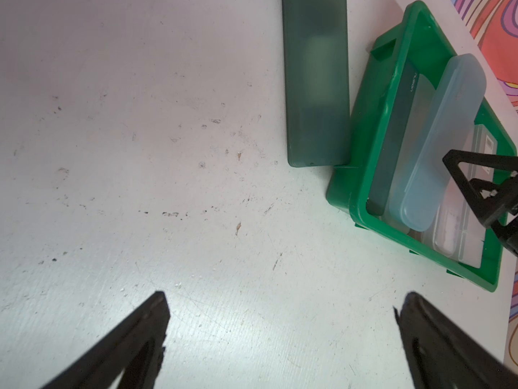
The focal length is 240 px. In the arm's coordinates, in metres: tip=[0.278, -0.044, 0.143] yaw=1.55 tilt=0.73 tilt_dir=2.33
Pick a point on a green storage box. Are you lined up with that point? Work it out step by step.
Green storage box: at (422, 32)
Spot straight below the gripper: (201, 235)
Error right in the picture ≈ 0.250 m
Error up in the picture ≈ 0.209 m
Picture right, in the arm's axes = (cos(yaw), sin(yaw)) = (cos(1.55), sin(1.55)) = (0.021, 1.000)
Picture up, in the arm's axes = (-sin(yaw), cos(yaw)) = (-1.000, 0.021)
Move = error right × picture right + error up × picture up = 0.250 × (0.021, 1.000) + 0.209 × (-1.000, 0.021) = (-0.204, 0.254) m
Target = tip + move = (0.278, -0.044) + (-0.204, 0.254) = (0.074, 0.210) m
Distance to move = √((-0.204)² + 0.254²) = 0.326 m
Lined up (within 0.02 m)? 0.326 ≥ 0.02, so no
